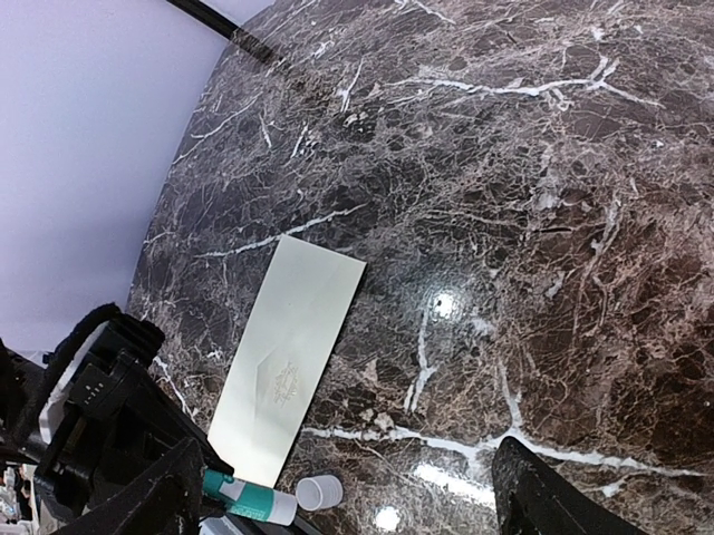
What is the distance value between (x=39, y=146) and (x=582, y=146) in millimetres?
786

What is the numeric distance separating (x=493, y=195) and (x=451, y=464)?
0.524 feet

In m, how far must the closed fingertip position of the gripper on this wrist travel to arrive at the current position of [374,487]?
0.15

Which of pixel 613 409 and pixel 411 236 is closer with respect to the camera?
pixel 613 409

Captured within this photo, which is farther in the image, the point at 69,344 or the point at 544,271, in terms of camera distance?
the point at 544,271

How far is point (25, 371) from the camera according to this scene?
161mm

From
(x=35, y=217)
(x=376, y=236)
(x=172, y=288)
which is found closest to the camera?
(x=376, y=236)

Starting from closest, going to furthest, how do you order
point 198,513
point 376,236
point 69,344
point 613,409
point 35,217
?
point 198,513 < point 69,344 < point 613,409 < point 376,236 < point 35,217

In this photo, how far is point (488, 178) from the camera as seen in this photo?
0.740ft

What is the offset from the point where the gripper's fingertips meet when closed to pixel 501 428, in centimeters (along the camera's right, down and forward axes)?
(8.1, 3.2, 8.4)

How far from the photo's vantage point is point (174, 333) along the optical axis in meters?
0.45

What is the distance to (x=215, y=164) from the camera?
1.689 feet

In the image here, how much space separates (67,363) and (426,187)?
9.15 inches

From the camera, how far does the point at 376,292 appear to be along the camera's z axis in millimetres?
259

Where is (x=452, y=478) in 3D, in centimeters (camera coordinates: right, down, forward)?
(5.9, 11.7, 18.5)

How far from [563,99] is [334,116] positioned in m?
0.22

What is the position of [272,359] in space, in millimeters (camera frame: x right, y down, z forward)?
(-59, 73, 298)

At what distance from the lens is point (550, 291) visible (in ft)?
0.60

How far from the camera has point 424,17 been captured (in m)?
0.31

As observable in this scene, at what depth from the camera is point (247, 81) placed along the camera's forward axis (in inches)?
21.37

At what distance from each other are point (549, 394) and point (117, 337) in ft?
0.65

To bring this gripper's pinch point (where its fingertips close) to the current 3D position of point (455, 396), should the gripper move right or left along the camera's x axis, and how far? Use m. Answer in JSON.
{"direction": "right", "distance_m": 0.061}

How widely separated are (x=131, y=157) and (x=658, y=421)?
0.83 meters

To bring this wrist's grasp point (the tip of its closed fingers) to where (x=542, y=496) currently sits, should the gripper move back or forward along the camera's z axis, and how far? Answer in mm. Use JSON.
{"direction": "back", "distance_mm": 29}

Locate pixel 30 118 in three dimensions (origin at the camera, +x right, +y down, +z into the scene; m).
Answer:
(-0.575, -0.272, 0.494)

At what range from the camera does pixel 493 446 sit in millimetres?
177

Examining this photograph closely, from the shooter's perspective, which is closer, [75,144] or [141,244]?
[75,144]
